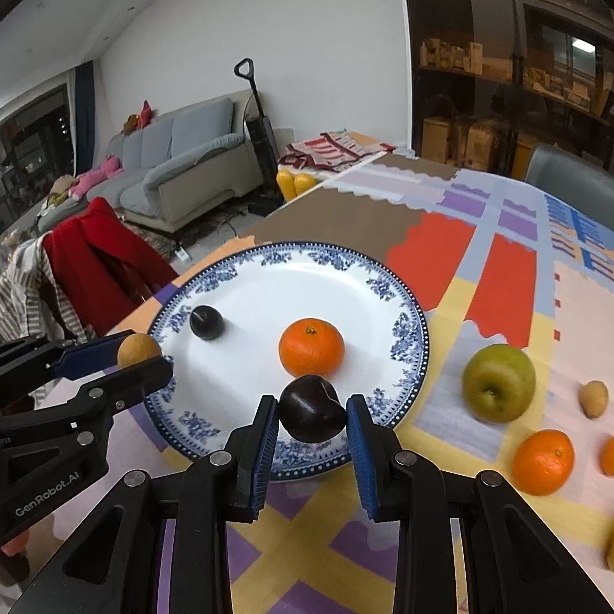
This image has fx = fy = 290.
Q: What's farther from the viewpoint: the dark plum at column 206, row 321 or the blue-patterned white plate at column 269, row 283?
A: the blue-patterned white plate
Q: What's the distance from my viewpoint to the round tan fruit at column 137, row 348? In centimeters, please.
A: around 13.6 cm
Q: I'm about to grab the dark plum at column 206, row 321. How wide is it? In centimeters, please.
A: around 3.0 cm
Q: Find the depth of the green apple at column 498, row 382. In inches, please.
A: around 5.3 in
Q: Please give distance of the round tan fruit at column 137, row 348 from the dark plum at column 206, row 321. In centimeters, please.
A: around 7.5 cm
